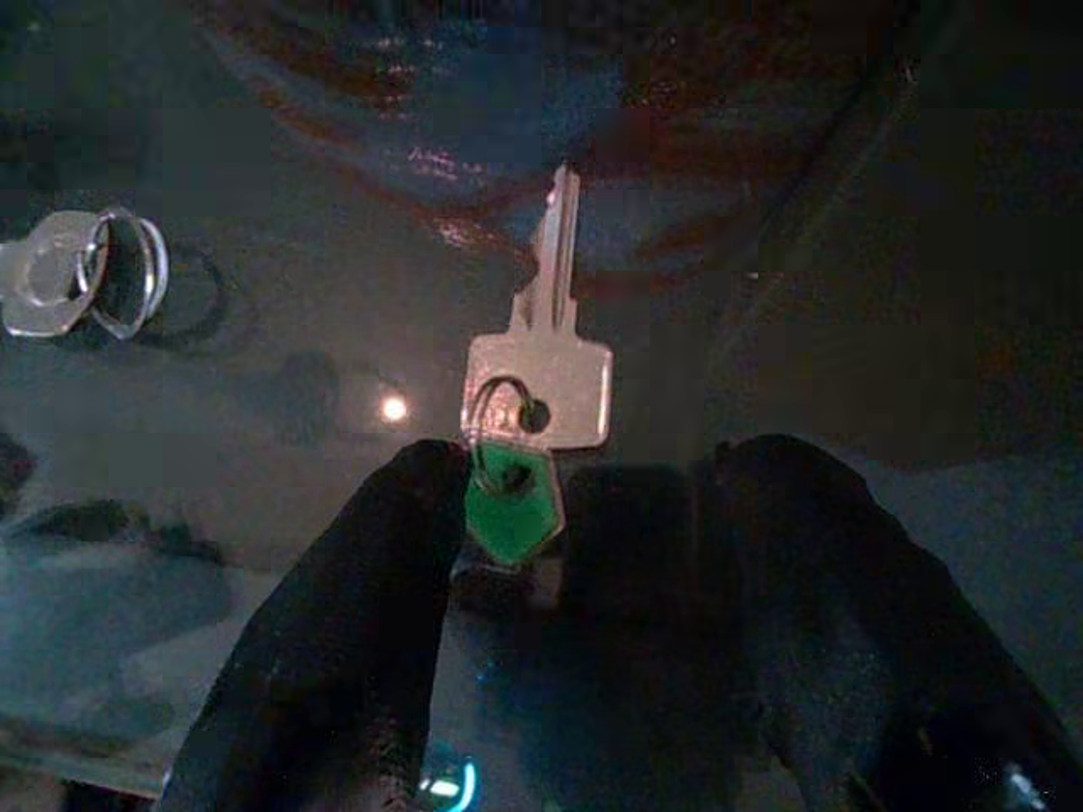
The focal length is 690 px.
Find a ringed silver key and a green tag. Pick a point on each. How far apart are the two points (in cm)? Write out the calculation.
Ringed silver key: pixel (566, 371), depth ≈ 12.0 cm
Green tag: pixel (513, 520), depth ≈ 11.6 cm
Difference across the image ≈ 2.7 cm
Depth difference = 12.0 − 11.6 = 0.4 cm
Straight-line distance = √(difference across the image² + depth difference²) = √(2.7² + 0.4²) = 2.7 cm
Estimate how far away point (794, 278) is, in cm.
12.3
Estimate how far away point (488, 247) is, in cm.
13.1
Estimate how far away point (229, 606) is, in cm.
12.5
